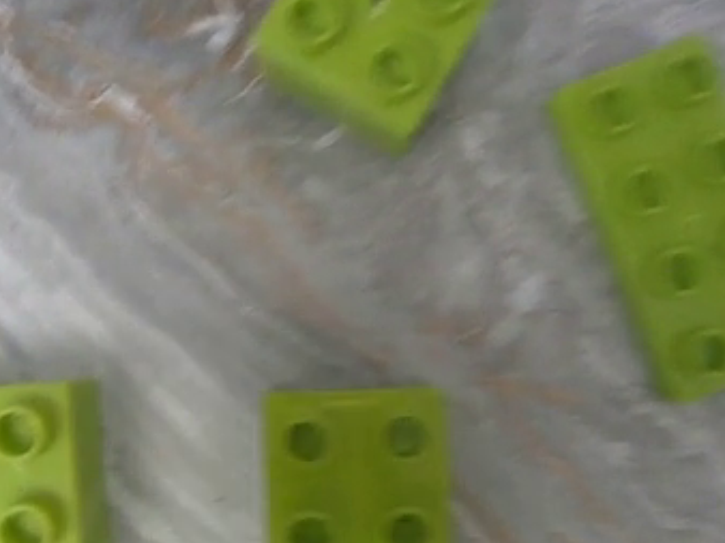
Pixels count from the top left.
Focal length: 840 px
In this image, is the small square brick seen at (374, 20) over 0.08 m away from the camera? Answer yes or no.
yes

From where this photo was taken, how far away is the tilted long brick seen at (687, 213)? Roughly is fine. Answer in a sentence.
Its depth is about 0.15 m.

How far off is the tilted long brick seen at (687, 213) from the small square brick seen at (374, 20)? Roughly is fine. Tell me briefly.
0.07 m

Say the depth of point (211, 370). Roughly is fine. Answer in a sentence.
It's 0.16 m away.

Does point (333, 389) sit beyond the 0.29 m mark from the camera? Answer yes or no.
no

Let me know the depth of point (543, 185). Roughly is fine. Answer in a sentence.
I'd estimate 0.17 m.

